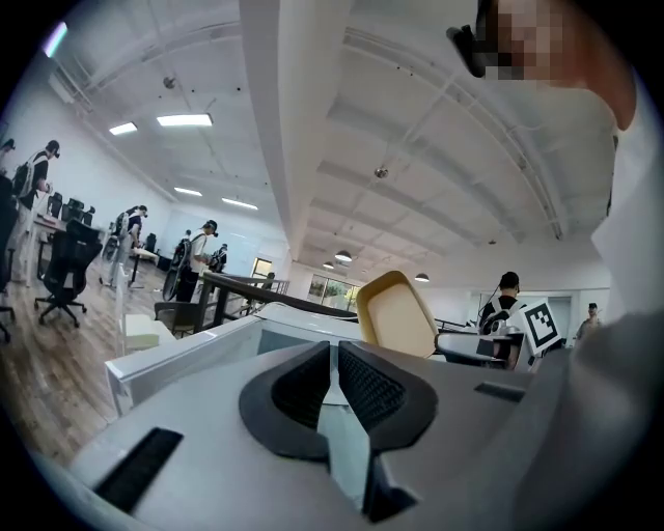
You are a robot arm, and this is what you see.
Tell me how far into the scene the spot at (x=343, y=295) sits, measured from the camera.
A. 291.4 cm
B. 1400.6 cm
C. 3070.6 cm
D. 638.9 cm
D.
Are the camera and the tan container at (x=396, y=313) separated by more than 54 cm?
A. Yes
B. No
B.
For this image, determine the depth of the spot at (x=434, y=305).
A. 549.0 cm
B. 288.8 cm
A.
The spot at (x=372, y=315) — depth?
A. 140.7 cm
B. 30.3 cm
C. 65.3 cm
B.
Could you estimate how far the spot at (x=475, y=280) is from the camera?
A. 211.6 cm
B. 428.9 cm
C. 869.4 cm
B.
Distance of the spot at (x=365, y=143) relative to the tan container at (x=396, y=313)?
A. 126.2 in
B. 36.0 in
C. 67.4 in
A.
